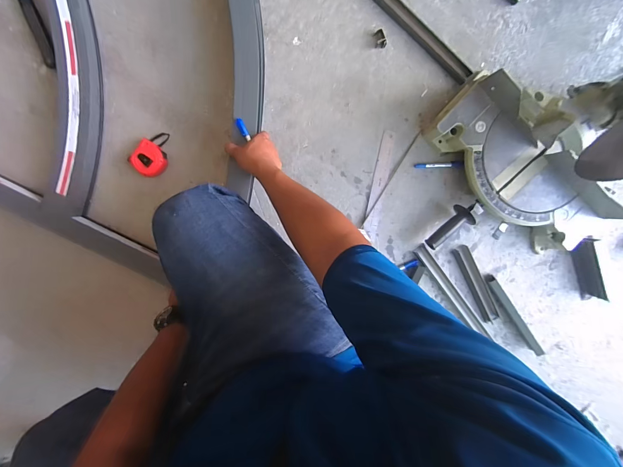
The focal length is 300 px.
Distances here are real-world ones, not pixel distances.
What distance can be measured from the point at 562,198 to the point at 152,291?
1059 millimetres

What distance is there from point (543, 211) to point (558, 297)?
284 millimetres

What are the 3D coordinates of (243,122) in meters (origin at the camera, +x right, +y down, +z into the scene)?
(-0.143, -0.234, 0.626)

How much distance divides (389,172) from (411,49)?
1.020ft

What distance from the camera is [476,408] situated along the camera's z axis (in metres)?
0.183

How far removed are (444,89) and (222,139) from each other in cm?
57.4

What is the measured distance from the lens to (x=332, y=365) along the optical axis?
0.416 meters

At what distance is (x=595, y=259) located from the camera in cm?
78.5

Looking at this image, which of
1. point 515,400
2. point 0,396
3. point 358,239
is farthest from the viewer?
point 0,396

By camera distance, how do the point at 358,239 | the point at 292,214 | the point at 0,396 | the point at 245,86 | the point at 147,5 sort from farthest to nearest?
the point at 0,396, the point at 147,5, the point at 245,86, the point at 292,214, the point at 358,239

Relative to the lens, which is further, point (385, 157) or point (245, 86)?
point (385, 157)

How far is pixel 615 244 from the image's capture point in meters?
0.809

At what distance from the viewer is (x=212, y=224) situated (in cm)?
44.6

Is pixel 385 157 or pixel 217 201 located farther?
pixel 385 157

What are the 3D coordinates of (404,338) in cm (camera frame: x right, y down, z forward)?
(7.9, 8.9, 25.2)

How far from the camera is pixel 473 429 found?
176 mm

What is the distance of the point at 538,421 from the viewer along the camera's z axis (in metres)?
0.172

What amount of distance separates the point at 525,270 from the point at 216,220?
0.824 m

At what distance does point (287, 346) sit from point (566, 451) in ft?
1.048

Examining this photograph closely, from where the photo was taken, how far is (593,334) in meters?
0.844

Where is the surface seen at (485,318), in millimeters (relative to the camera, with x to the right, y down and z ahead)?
(476, 234, 818)

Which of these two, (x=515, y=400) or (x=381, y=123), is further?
(x=381, y=123)

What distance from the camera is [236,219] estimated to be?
1.536ft
